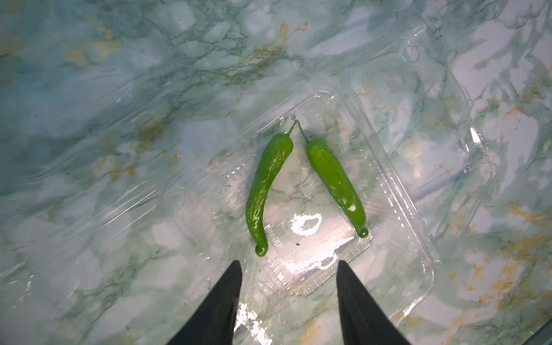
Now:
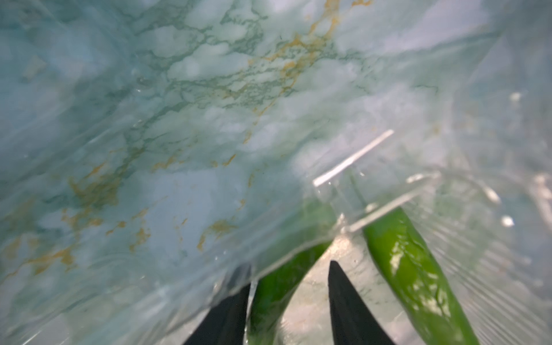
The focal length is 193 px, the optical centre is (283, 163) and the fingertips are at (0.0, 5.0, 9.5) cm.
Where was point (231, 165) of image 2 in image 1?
[228, 118]
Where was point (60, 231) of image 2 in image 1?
[128, 154]
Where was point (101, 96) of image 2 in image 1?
[157, 77]
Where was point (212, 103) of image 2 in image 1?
[217, 82]
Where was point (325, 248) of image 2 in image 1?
[284, 158]
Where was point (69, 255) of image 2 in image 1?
[132, 169]
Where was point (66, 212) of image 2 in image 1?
[133, 143]
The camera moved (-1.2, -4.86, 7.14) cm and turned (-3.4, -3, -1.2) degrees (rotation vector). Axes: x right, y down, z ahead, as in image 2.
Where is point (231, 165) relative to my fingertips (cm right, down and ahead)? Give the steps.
Match in image 1: (228, 118)
Lens distortion: small, but non-square pixels can throw off triangulation
Estimated depth ≈ 9.5 cm
Right of the camera = (x − centre x) × depth / focal length = (231 − 283) × 9.5 / 193 = -2.6 cm
Down from the camera = (y − centre y) × depth / focal length = (165 − 163) × 9.5 / 193 = 0.1 cm
Offset = (right, down, depth) − fingertips = (-2.6, 0.1, 9.5) − (0.0, 5.0, 9.5) = (-2.6, -4.9, 0.0) cm
Would closing now pinch that exact spot? no
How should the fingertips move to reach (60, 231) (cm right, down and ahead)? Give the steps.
Match in image 1: (128, 154)
Lens distortion: small
Without the rotation = (128, 154) rotated by (3.4, 3, 1.2) degrees = (144, 140)
Shift in y = 140 − 231 = -91 px
Pixels from centre = 140 − 163 = -23 px
Depth = (focal length × move down − pixels from centre × move ahead) / shift = (193 × (-4.86) − (-23) × 7.14) / (-91) = (-937.98 − (-164.22)) / (-91) = -773.76 / (-91) = 8.5 cm
Right of the camera ≈ -9.9 cm
Down from the camera ≈ 2.8 cm
Offset = (right, down, depth) − fingertips = (-9.9, 2.8, 8.5) − (0.0, 5.0, 9.5) = (-9.9, -2.2, -1.0) cm
Would closing now pinch that exact spot? no
